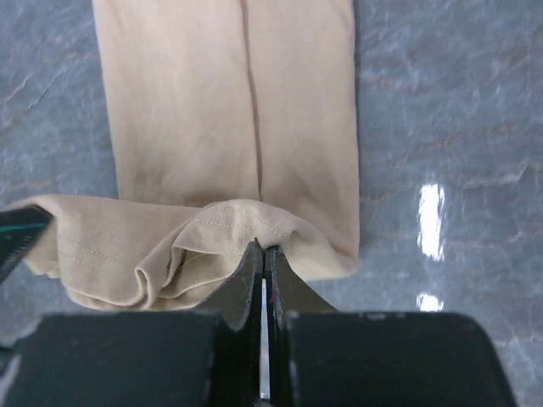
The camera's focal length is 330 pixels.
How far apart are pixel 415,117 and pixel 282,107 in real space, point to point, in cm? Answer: 9.0cm
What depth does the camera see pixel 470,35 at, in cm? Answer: 20.2cm
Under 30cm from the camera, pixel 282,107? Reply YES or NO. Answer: YES
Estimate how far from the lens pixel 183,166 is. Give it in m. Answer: 0.270m
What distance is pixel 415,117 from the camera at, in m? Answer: 0.217m
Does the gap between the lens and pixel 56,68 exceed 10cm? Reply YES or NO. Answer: YES
